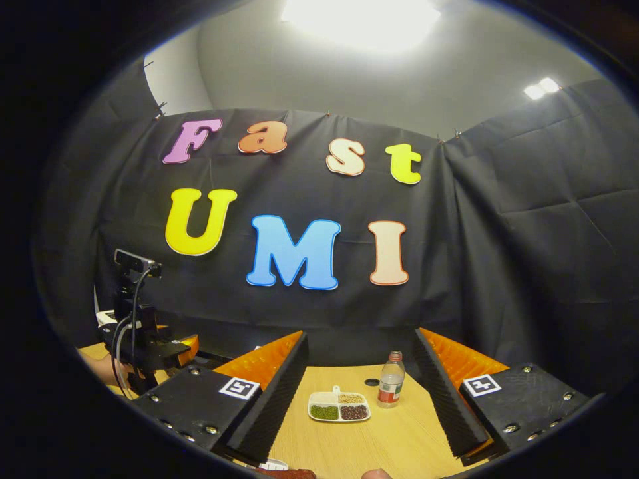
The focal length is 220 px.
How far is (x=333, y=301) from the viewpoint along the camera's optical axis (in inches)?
29.00

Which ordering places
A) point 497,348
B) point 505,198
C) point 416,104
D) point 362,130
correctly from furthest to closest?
point 416,104 > point 362,130 > point 505,198 > point 497,348

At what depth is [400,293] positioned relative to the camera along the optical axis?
0.76m

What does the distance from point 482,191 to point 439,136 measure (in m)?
0.80

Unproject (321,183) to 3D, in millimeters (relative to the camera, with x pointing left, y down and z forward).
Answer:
(-2, -270, 882)

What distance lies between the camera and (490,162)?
706 millimetres

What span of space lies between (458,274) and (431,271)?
0.451 ft

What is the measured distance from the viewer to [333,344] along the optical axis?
682mm

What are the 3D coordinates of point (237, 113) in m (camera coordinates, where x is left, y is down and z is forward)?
(0.510, -0.803, 0.955)

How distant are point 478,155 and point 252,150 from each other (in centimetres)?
111.2

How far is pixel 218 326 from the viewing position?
0.67m

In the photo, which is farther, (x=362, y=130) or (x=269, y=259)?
(x=362, y=130)

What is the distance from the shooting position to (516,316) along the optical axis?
0.47 meters

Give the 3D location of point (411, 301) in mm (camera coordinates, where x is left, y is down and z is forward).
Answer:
(-350, 279, 747)

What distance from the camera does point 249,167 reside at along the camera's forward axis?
866mm

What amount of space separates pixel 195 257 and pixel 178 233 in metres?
0.14

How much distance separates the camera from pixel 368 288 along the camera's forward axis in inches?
29.90

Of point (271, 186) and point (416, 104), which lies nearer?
point (271, 186)

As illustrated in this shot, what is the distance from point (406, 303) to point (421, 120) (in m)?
1.59

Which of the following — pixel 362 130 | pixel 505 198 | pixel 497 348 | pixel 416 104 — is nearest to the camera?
pixel 497 348

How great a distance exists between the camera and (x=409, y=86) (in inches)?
52.65

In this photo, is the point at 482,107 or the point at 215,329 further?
the point at 482,107

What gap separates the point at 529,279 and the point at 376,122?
1211 millimetres
